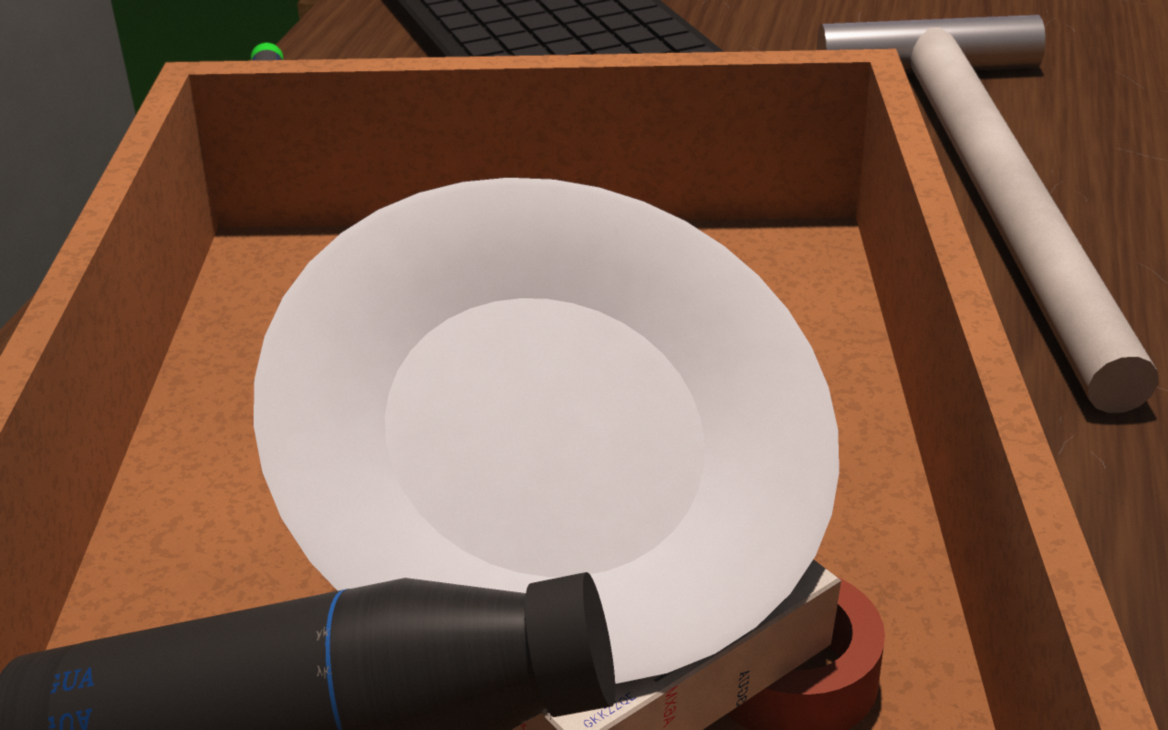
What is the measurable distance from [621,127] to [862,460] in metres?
0.19

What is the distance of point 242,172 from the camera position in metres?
0.64

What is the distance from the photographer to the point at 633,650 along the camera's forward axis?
373 mm

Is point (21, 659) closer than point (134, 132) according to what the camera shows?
Yes

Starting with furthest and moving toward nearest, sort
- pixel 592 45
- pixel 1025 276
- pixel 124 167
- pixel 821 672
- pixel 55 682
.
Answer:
pixel 592 45 → pixel 1025 276 → pixel 124 167 → pixel 821 672 → pixel 55 682

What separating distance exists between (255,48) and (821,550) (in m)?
0.45

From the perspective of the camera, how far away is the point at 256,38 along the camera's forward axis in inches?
113.76

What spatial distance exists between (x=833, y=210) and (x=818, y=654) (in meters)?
0.26

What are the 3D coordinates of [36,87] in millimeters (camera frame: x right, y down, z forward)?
(-421, -214, 1157)

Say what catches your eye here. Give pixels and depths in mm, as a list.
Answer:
- hammer [1016, 188]: 619 mm
- plate [550, 412]: 420 mm

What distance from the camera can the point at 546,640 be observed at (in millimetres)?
321

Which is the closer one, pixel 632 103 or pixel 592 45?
pixel 632 103

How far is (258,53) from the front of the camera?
769mm

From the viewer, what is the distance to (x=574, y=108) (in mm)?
617

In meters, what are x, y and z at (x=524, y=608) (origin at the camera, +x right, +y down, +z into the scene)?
(-0.013, 0.053, 0.328)

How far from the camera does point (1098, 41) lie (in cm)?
79.4

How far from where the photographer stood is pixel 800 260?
0.62 m

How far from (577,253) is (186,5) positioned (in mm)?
2795
